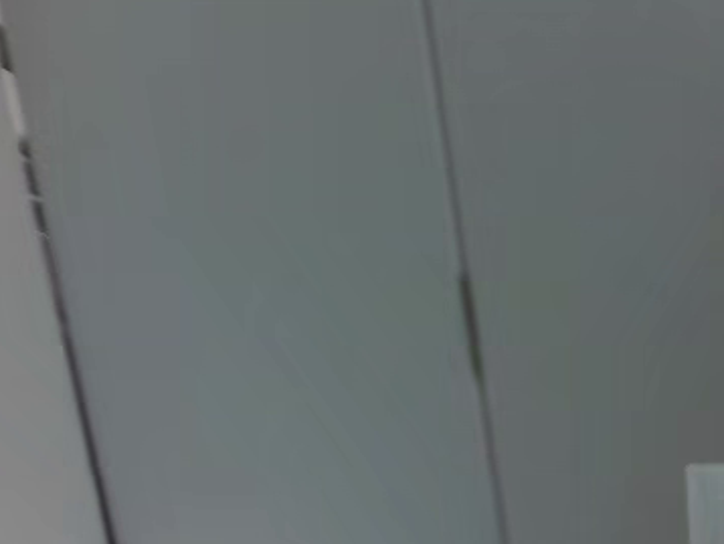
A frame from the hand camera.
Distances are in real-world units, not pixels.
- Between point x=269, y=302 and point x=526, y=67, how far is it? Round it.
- About 0.23 metres
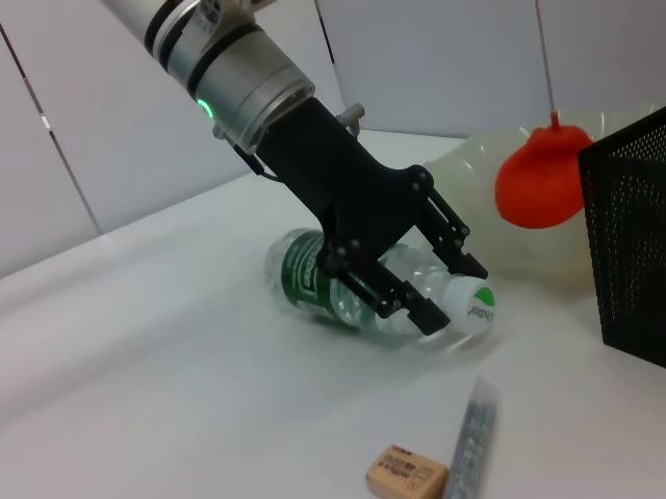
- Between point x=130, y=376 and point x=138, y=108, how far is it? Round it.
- About 0.48 metres
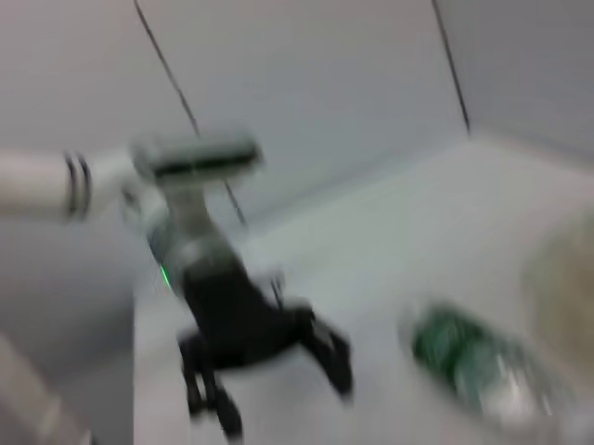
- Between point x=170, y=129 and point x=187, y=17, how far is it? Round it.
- About 0.16 metres
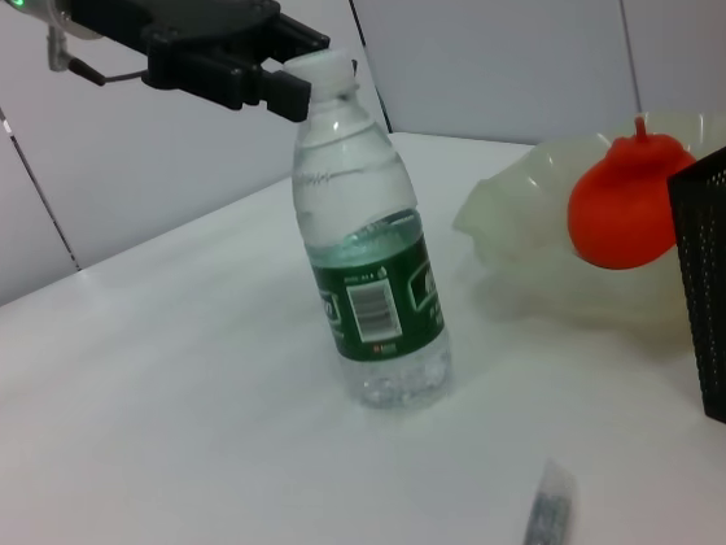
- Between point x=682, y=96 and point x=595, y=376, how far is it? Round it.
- About 0.29 metres
